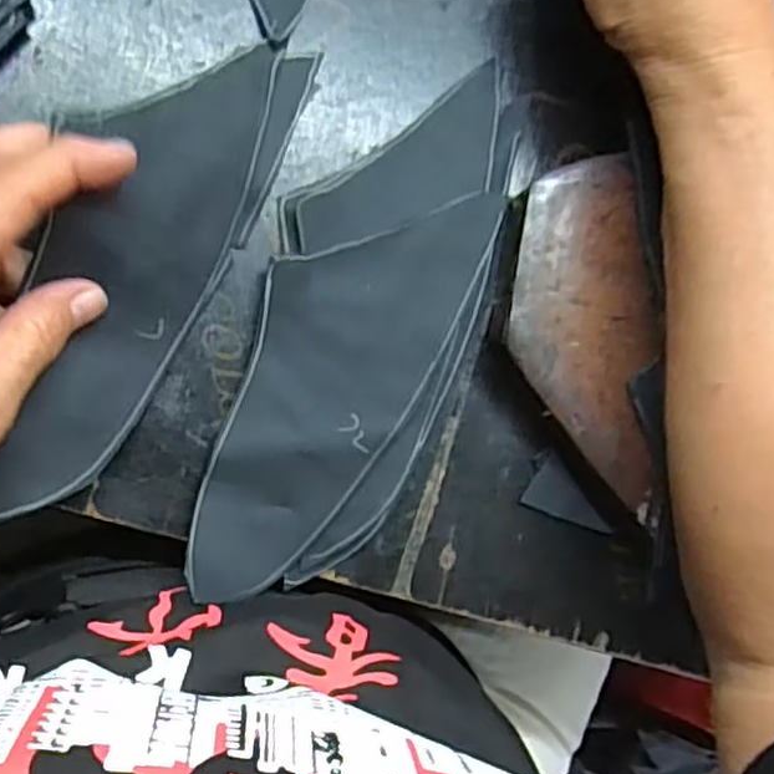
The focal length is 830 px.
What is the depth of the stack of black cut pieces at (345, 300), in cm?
31.9
